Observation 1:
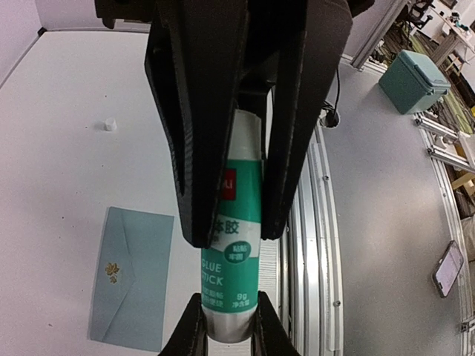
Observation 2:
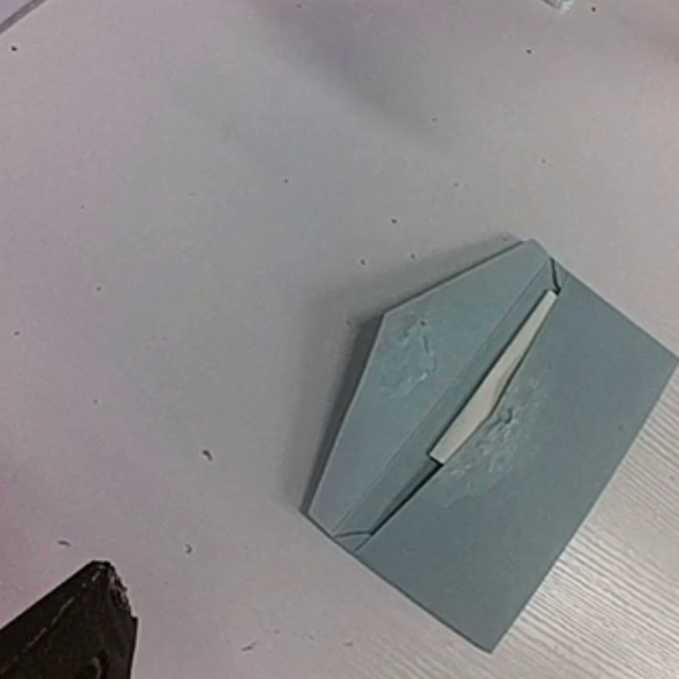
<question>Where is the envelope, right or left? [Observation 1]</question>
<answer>left</answer>
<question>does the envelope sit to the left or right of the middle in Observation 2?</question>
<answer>right</answer>
